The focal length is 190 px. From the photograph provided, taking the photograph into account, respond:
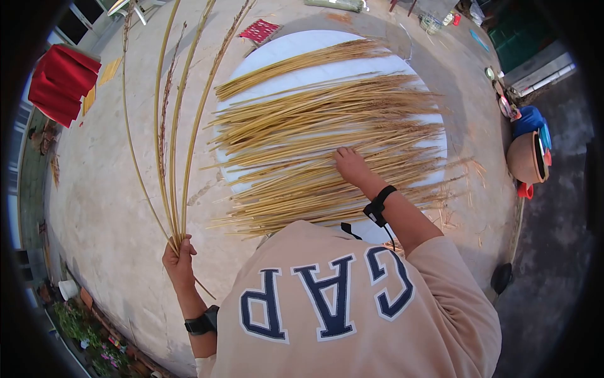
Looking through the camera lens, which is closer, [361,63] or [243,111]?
[243,111]

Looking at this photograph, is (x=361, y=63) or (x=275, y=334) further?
(x=361, y=63)

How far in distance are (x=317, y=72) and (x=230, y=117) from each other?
0.35 m

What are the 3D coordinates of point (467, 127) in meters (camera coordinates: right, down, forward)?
(1.841, -0.663, 1.497)

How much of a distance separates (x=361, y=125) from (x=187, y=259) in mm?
608

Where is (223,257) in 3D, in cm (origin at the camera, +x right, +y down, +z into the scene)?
(-56.9, 50.3, 124.0)

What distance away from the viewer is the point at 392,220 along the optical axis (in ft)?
1.25

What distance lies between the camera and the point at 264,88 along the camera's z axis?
59.3cm

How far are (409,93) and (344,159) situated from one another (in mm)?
429

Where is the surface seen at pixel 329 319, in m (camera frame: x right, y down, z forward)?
(0.027, 0.138, 0.166)

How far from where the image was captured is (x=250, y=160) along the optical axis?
58.2 centimetres

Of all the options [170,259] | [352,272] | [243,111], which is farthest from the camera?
[243,111]

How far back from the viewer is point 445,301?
0.514 feet

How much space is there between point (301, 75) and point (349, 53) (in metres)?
0.23

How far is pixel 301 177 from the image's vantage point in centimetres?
58.2

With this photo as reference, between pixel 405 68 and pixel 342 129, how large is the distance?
0.46 m

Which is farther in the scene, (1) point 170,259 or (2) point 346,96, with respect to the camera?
(2) point 346,96

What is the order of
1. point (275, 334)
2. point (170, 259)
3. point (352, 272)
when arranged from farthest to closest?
point (170, 259) → point (352, 272) → point (275, 334)

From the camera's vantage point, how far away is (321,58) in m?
0.61

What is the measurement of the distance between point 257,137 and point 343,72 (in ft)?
1.32

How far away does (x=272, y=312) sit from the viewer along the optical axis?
18.2cm

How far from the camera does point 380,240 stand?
1.928 feet

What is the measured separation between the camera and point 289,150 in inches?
23.24
